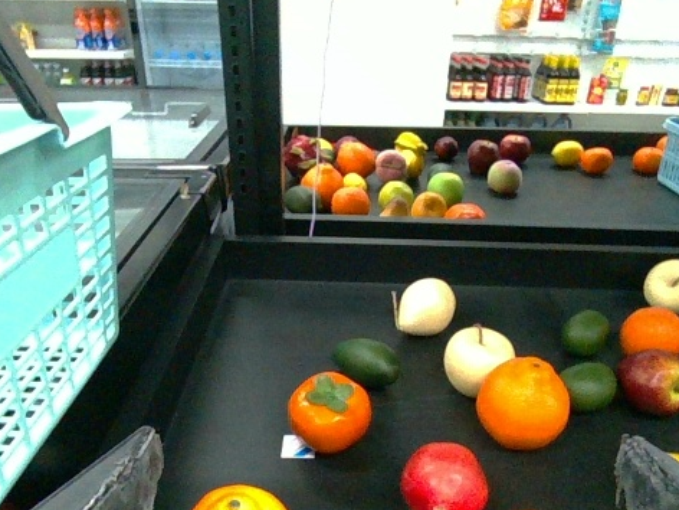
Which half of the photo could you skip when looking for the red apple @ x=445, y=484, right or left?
left
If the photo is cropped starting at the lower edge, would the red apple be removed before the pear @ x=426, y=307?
yes
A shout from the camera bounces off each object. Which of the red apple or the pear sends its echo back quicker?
the red apple
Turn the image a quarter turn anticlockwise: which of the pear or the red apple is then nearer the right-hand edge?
the red apple
